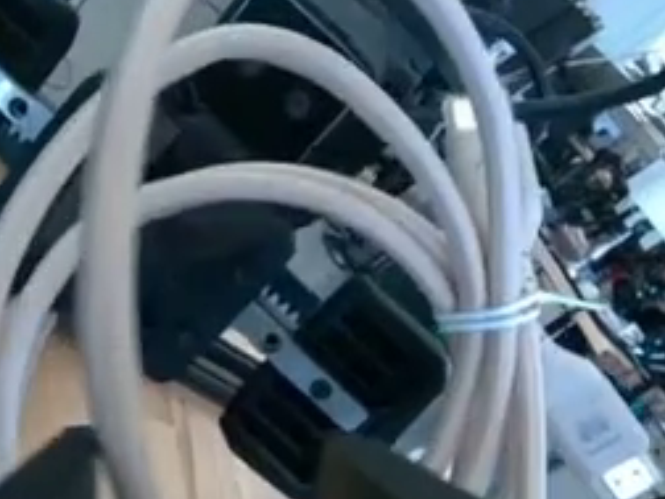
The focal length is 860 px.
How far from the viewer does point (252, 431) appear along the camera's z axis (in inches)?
9.99

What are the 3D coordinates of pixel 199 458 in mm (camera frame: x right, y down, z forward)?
(-114, 179, 722)

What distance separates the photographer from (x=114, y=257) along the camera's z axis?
99 mm

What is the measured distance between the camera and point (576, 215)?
404.3 centimetres

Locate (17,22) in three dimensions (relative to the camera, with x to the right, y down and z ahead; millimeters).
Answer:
(-93, -68, 246)

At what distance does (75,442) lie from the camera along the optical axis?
0.093 m

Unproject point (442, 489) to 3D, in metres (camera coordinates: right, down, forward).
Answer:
(0.011, 0.024, 0.090)

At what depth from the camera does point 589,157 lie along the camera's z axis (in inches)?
169.50

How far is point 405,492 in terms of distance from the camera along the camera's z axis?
0.087m

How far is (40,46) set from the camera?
0.818ft

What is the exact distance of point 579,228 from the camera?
3975mm

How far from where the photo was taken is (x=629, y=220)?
3834 millimetres
